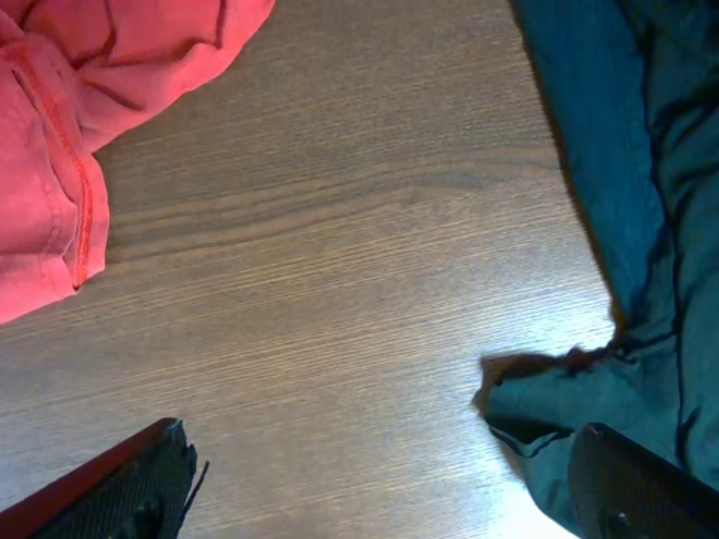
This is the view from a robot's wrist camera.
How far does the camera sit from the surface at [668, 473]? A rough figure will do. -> About 68mm.
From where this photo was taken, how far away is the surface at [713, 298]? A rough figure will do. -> About 280mm.
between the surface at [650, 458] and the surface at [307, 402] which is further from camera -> The surface at [307, 402].
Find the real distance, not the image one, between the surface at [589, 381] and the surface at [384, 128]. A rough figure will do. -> About 203mm.
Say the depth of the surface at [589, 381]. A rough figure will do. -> About 300mm.
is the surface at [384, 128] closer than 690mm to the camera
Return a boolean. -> True
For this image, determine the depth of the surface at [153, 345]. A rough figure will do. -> About 303mm.
